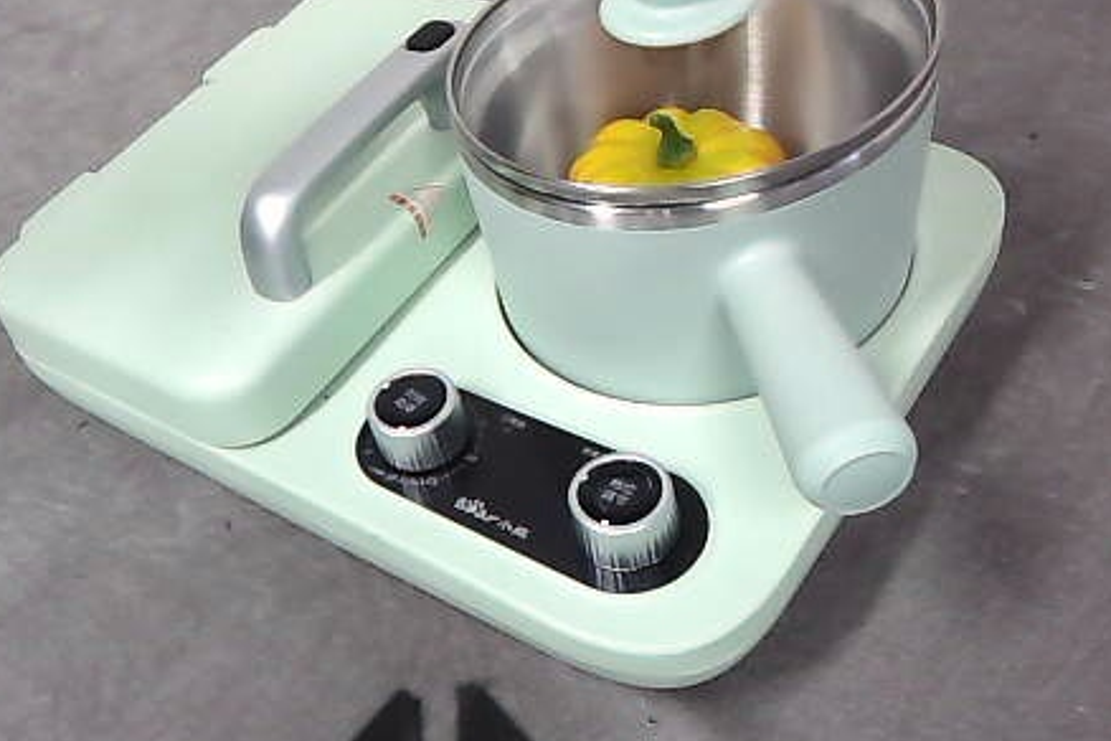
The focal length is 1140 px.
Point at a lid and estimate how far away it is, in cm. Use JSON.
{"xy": [828, 64], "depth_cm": 39.4}
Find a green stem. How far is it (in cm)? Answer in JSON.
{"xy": [675, 150], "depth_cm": 39.5}
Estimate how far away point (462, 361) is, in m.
0.437
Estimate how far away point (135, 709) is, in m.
0.434
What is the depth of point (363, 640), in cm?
43.1
